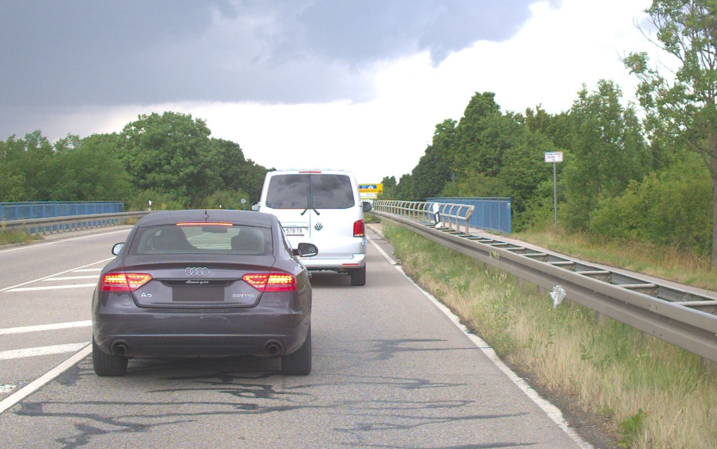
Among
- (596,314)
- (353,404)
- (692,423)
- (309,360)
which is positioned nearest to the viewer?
(692,423)

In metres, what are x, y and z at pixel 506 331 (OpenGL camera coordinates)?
(1.36, -0.98, -12.95)

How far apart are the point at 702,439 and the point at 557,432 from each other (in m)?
1.53

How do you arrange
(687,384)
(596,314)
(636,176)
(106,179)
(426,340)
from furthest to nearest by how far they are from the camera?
1. (106,179)
2. (636,176)
3. (426,340)
4. (596,314)
5. (687,384)

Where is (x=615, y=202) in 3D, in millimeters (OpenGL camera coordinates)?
(6785, 572, -37077)

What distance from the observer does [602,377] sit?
10.3 meters

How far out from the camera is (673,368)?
10.6 meters

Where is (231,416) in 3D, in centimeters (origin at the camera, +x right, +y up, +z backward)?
(-89, -133, -982)

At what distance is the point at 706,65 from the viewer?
25712 millimetres

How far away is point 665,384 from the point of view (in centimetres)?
964

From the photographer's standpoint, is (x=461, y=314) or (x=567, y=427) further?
(x=461, y=314)

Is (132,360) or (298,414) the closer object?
(298,414)

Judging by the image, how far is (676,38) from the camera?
26.2 m

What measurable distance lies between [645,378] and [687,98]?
17.6 metres

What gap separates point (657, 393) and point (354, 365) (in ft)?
12.9

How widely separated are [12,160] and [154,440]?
222ft

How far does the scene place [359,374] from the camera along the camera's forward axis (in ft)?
39.8

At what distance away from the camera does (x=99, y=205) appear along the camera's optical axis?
6557 cm

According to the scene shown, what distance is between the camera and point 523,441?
29.0 feet

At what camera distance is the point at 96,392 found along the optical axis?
10989mm

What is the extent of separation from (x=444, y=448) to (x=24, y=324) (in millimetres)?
9154

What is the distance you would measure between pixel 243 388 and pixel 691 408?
12.9 feet

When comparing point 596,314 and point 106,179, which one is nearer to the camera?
point 596,314
